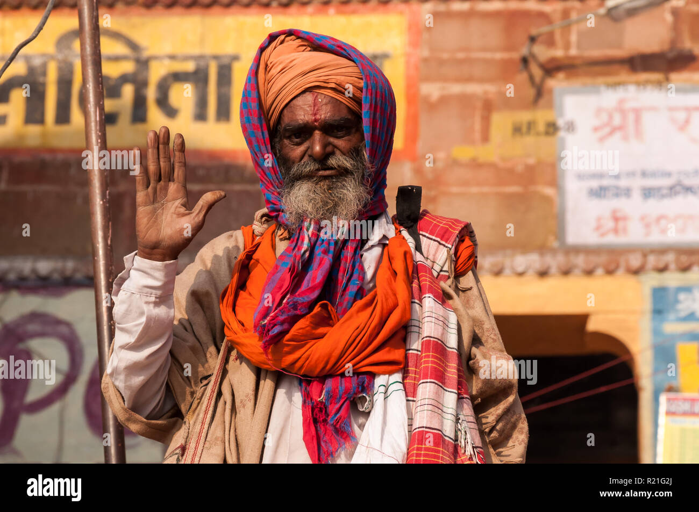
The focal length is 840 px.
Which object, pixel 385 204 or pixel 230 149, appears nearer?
pixel 385 204

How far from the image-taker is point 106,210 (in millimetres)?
2959

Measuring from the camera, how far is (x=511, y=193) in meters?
6.71

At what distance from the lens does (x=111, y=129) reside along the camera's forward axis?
6914mm

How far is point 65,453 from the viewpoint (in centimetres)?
670

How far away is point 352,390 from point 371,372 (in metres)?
0.08

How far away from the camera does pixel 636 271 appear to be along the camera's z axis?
6555 mm

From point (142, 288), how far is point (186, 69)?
16.1 ft

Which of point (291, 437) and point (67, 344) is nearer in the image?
point (291, 437)

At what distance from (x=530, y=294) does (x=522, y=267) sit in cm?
22

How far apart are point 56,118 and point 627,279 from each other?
15.8ft

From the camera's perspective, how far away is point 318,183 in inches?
103

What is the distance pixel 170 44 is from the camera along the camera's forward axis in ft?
22.7

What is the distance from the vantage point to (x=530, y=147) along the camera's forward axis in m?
6.73

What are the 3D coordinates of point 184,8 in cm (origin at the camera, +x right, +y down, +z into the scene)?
(-137, -206, 698)

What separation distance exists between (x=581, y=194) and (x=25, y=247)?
4.57m

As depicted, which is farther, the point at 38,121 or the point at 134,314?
the point at 38,121

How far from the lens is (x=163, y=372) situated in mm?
2441

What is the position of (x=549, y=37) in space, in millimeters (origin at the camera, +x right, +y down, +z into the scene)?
(1624, -1779, 6820)

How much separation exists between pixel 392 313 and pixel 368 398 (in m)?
0.25

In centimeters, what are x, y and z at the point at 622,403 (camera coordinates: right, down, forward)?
(255, 138, 785)
